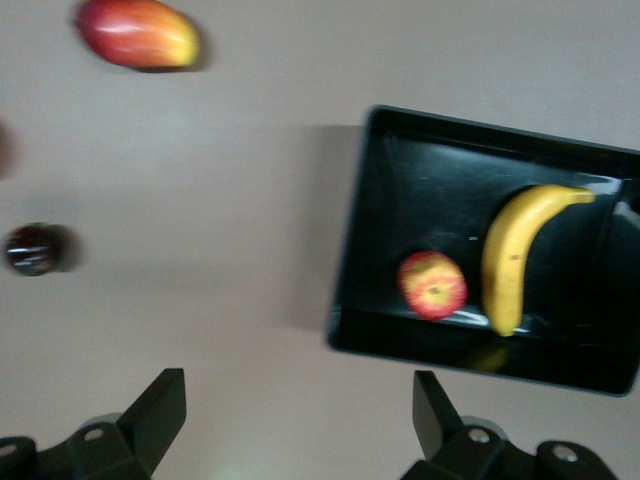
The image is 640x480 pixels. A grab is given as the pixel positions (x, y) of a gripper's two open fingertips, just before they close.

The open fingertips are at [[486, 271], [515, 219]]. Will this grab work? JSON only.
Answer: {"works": false, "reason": "too_narrow"}

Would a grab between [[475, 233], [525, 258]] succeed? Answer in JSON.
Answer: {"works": true}

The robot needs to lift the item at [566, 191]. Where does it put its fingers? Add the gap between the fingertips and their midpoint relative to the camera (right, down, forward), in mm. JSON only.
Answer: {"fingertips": [[473, 223], [532, 253]], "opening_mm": 81, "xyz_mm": [210, -7, 452]}

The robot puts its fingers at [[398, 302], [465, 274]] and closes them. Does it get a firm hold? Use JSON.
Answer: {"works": true}

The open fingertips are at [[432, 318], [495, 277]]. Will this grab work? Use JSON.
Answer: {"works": false, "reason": "slips"}

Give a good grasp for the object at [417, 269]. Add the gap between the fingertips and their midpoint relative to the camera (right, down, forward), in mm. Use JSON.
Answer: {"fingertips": [[397, 302], [461, 261]], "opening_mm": 85, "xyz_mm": [120, 43, 441]}

